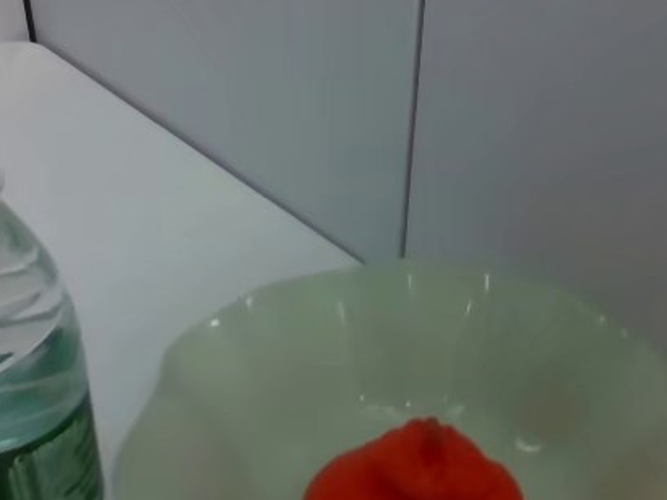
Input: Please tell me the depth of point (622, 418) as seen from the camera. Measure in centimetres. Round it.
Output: 38
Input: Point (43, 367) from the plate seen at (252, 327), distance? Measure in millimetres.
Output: 116
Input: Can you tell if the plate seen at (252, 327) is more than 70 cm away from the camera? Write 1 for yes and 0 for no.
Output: 0
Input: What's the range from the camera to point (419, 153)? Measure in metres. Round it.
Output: 0.46
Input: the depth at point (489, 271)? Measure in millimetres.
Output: 431
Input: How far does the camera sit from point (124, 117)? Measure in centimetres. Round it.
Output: 66
